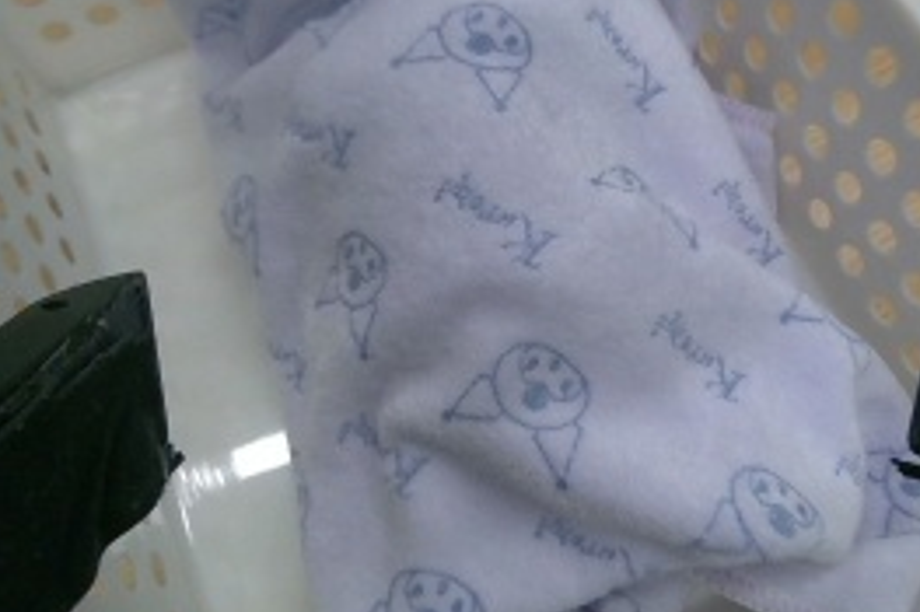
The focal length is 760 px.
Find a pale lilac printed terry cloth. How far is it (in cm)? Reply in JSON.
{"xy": [599, 424], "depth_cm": 15.3}
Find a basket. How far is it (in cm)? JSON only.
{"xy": [47, 173], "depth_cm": 22.0}
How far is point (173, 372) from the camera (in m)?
0.218
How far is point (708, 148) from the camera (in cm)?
18.5
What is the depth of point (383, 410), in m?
0.166
